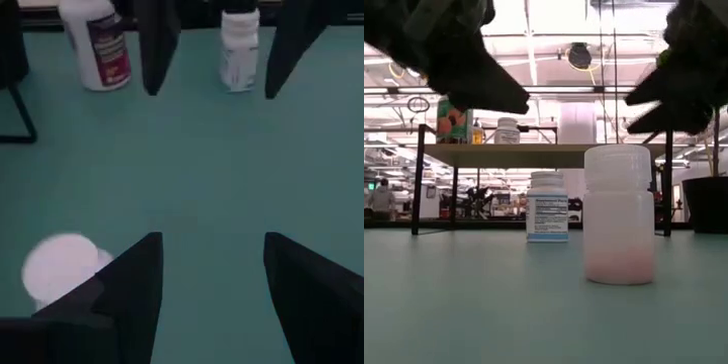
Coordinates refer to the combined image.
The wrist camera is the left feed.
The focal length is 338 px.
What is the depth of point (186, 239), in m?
0.274
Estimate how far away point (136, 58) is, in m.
0.451
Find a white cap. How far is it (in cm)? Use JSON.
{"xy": [58, 266], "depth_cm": 17.1}
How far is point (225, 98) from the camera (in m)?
0.393
